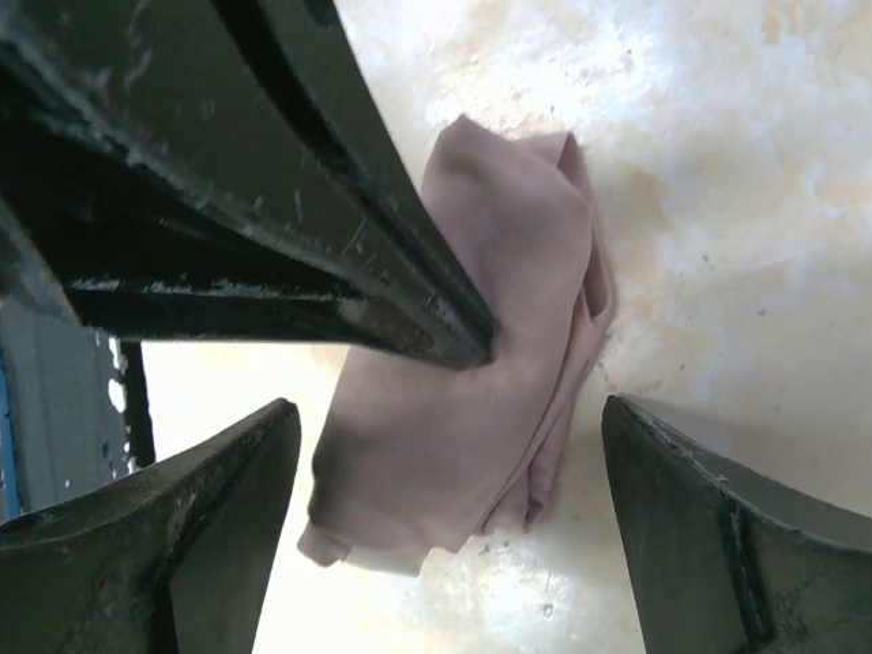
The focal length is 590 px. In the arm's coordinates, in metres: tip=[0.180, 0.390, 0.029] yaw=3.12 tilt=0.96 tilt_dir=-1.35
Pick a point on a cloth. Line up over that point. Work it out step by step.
Cloth: pixel (440, 442)
Spot straight below the gripper: (452, 412)
Offset right in the picture: about 0.001 m
Offset up in the picture: about -0.006 m
Picture right, in the arm's axes = (cos(yaw), sin(yaw)) = (cos(3.12), sin(3.12)) = (-1.000, 0.022)
Picture up, in the arm's axes = (-sin(yaw), cos(yaw)) = (-0.022, -1.000)
Move = offset right * picture right + offset up * picture up = 0.001 * (-1.000, 0.022) + (-0.006) * (-0.022, -1.000) = (-0.001, 0.006) m
Target = tip + move = (0.180, 0.390) + (-0.001, 0.006) = (0.179, 0.396) m
Distance to move = sqrt((-0.001)^2 + 0.006^2) = 0.006 m
Lined up to begin with (within 0.02 m)? 0.006 < 0.02, so yes
